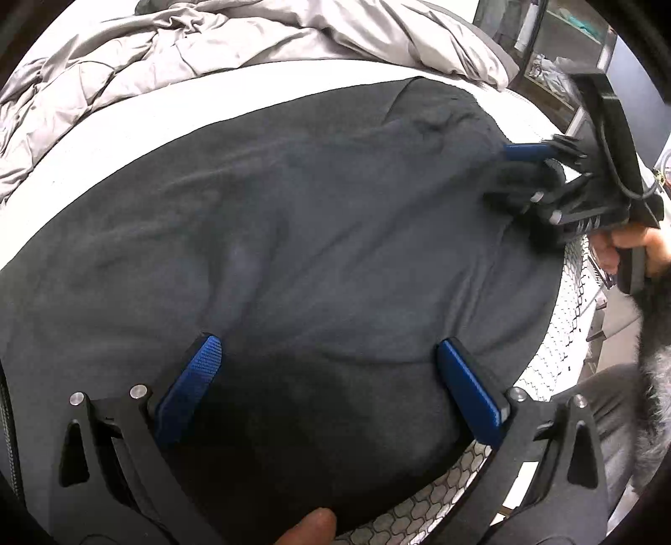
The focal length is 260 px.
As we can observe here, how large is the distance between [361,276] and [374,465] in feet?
0.28

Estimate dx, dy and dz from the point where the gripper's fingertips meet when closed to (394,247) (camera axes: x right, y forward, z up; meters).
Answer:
(0.036, 0.005, 0.048)

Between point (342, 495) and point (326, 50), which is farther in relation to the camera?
point (326, 50)

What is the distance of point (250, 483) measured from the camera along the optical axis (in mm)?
77

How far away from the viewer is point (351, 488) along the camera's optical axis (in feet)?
0.25

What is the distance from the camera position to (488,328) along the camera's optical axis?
0.11 meters

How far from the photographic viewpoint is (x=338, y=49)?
39.6cm

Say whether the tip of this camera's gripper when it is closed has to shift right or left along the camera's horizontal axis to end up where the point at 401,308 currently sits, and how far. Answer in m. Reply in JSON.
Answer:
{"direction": "right", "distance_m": 0.034}

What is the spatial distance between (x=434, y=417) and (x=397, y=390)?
22 mm

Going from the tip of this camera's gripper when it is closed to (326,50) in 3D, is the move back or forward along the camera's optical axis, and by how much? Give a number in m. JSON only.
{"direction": "forward", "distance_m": 0.262}

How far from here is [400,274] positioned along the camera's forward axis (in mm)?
127

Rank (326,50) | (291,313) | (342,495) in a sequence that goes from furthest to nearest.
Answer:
(326,50) → (291,313) → (342,495)

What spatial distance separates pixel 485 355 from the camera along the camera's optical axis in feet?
0.35

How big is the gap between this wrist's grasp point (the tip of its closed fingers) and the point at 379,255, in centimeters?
5.1

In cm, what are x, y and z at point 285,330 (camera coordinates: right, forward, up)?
(-1.8, 10.9, -2.5)

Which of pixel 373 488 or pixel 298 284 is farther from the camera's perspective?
pixel 298 284

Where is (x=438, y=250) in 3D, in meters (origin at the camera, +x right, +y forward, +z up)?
(0.061, 0.134, 0.012)

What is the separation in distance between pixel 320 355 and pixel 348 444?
4.0 cm

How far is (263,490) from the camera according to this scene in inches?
2.96

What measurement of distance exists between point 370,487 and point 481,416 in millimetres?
52

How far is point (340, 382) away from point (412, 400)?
0.03m

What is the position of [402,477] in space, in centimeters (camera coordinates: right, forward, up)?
(3.0, 7.8, -8.3)

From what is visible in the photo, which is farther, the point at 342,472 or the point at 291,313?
the point at 291,313

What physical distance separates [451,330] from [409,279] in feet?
0.11

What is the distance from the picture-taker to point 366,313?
0.12 meters

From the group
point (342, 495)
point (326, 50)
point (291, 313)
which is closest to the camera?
point (342, 495)

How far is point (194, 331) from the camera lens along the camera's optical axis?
4.29 inches
